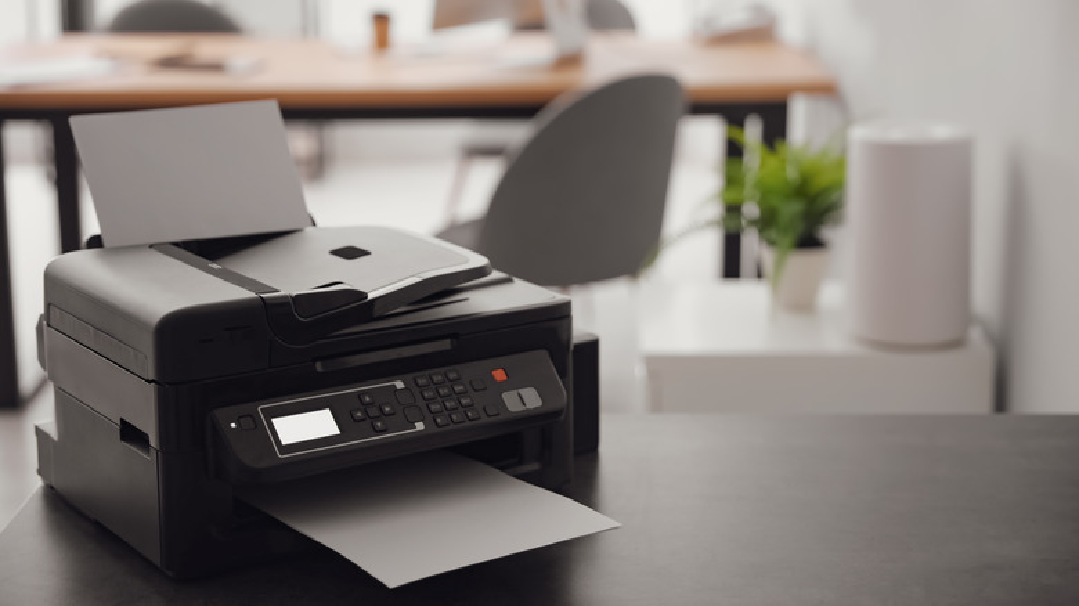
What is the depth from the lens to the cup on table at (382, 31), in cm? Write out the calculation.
Edges: (381, 12), (381, 51)
Physical size across the line of sight ≈ 10.7 cm
Size in pixels = 51 - 12 = 39 px
Focal length ≈ 1380 px
Distance from the camera = focal length × physical size / size in pixels = 1380 × 10.7 / 39 = 378.6 cm
